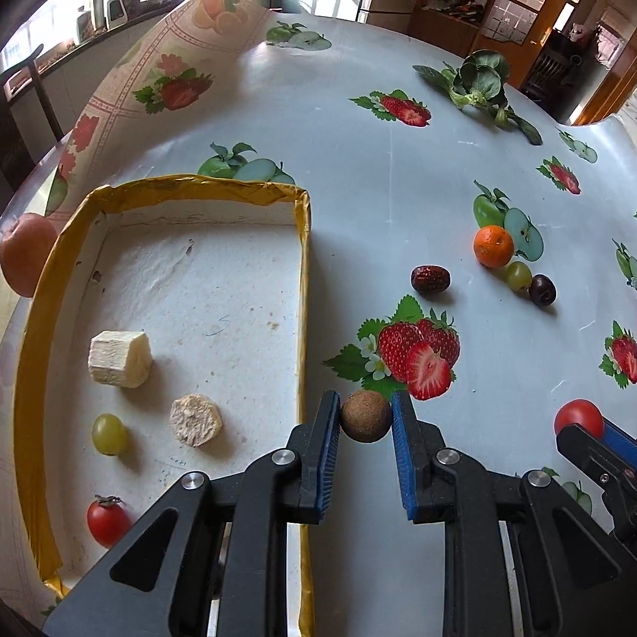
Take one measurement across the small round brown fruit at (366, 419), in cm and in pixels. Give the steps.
True size ≈ 2.1 cm
Opposite edges: (366, 389), (366, 443)
Apparent size = 443 - 389 = 54 px
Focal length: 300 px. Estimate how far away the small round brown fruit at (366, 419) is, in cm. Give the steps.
Distance from the camera = focal length · true size / apparent size = 300 · 2.1 / 54 = 11.7 cm
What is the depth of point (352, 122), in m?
0.249
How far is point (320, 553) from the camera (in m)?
0.135
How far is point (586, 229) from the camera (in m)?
0.301
